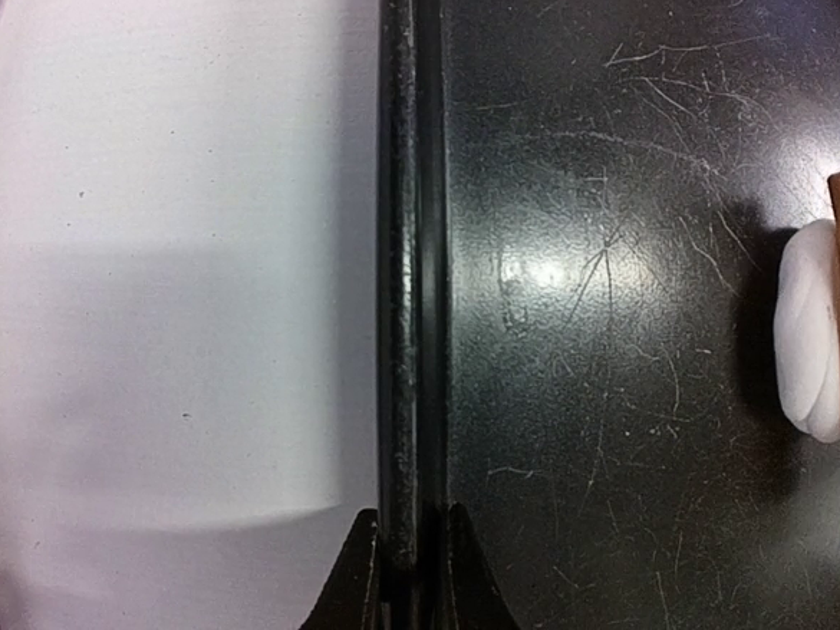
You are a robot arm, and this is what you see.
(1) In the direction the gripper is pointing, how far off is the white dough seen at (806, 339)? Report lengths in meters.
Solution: Around 0.017 m
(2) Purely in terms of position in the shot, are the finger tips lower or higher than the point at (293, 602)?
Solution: Higher
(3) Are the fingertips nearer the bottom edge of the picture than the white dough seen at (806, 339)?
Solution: Yes
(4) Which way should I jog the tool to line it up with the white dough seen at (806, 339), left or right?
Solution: Right
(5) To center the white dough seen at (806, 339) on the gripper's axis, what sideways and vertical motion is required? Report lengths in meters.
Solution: 0.100 m to the right, then 0.033 m up
